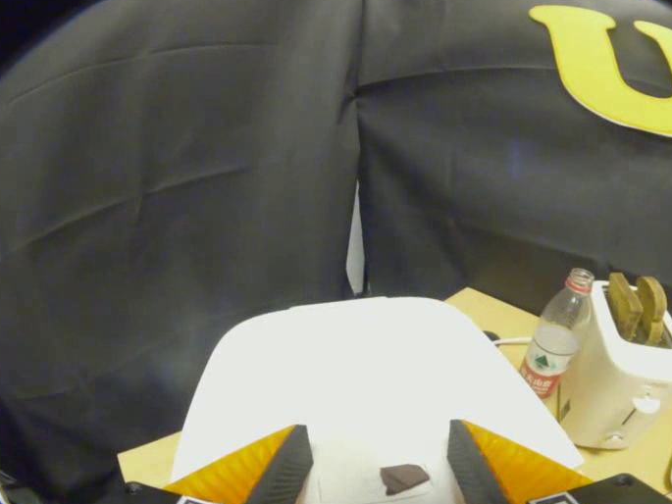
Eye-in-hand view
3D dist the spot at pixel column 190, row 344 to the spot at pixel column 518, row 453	56 centimetres
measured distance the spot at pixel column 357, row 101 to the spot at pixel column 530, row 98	33 centimetres
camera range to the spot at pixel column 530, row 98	35 centimetres
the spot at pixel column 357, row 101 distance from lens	57 centimetres
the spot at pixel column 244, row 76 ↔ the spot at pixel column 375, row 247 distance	49 centimetres
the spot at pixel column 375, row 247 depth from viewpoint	70 centimetres
